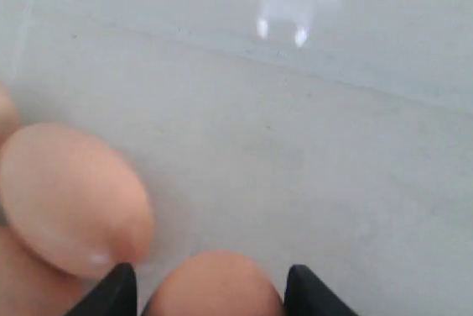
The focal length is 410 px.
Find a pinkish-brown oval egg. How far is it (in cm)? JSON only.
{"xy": [74, 199], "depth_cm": 12.8}
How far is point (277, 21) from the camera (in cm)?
16.3
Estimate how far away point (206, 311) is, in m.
0.092
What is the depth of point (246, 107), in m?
0.166
